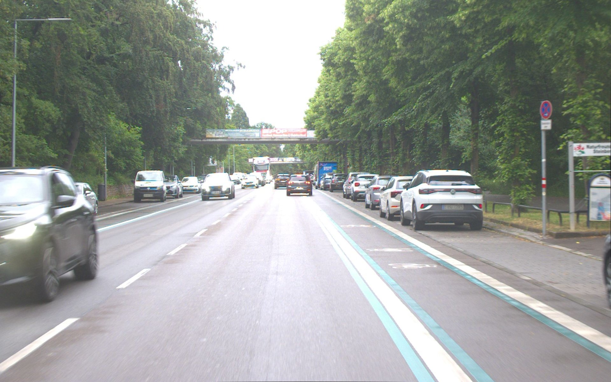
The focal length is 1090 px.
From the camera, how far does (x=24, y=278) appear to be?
1308 cm

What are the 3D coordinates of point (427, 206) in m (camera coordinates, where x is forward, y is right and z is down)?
(28.40, 3.24, 0.50)

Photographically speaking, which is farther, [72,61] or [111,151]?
[111,151]

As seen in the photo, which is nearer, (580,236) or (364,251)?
(364,251)

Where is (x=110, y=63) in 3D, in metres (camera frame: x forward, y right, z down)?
(62.63, -11.09, -7.04)

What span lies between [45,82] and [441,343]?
51529 mm

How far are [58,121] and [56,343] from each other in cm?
4504

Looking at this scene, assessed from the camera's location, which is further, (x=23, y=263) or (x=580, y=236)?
(x=580, y=236)

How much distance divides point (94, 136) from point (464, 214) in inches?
1604

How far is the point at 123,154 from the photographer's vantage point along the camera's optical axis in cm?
7133

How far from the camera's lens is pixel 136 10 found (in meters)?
57.4

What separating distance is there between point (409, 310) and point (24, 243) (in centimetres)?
466

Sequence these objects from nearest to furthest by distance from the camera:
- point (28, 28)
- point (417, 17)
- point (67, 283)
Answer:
point (67, 283) < point (417, 17) < point (28, 28)

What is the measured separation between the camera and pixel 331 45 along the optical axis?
67.5 meters

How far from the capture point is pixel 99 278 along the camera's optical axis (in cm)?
1622

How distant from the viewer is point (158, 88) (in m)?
59.9

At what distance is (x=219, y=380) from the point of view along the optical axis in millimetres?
8064

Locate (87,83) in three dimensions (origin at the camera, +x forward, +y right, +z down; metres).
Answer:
(54.81, -10.83, -5.19)

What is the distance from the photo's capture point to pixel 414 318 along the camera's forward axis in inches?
449

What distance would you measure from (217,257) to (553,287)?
7.24 metres

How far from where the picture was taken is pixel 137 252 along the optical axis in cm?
2115

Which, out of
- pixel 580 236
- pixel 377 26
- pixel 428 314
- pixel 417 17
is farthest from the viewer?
pixel 377 26

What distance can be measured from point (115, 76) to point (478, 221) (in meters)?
33.0
